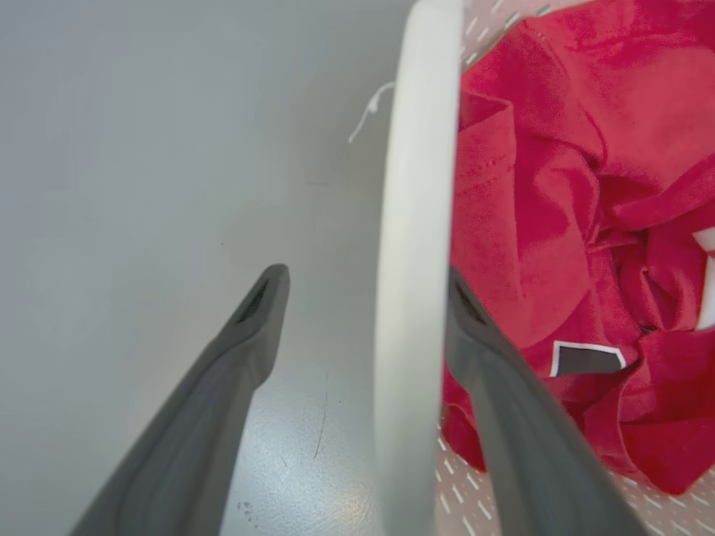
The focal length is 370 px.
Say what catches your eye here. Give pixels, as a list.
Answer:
- white loop handle (412, 223)

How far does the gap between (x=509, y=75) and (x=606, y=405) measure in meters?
0.15

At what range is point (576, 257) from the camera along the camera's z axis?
5.43 inches

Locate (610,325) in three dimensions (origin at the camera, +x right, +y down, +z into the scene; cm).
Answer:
(11.2, 2.6, 16.3)

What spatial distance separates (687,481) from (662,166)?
12.8 centimetres

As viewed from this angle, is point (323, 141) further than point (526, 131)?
Yes

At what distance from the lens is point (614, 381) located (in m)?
0.17

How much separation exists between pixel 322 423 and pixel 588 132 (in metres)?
0.17

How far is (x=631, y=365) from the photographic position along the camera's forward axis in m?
0.17

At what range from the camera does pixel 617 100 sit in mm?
121

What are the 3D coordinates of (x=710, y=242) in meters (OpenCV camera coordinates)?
(0.129, -0.009, 0.131)

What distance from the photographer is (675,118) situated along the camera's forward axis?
122 mm

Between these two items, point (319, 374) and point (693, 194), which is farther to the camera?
point (319, 374)

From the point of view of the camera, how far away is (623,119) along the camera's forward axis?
12.2 centimetres

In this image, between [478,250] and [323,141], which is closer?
[478,250]

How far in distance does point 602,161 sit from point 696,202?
0.140ft

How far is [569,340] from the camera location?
16.0cm

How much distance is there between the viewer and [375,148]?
186 millimetres
